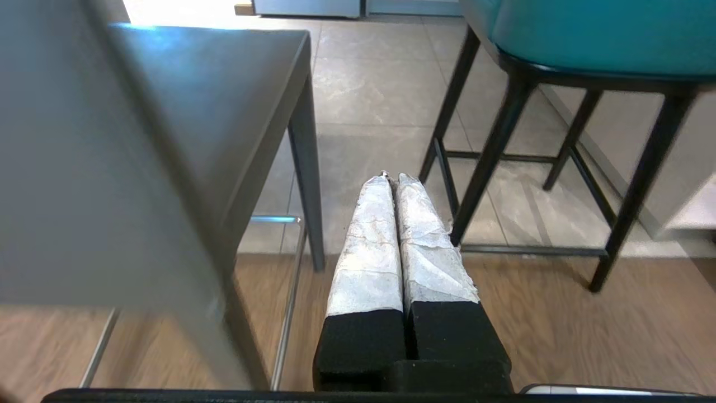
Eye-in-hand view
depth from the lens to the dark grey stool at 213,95 368 millimeters
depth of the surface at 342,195 1123 millimeters
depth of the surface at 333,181 1169 millimeters
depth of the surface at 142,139 153 millimeters
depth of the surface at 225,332 278 millimeters
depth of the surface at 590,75 505 millimeters
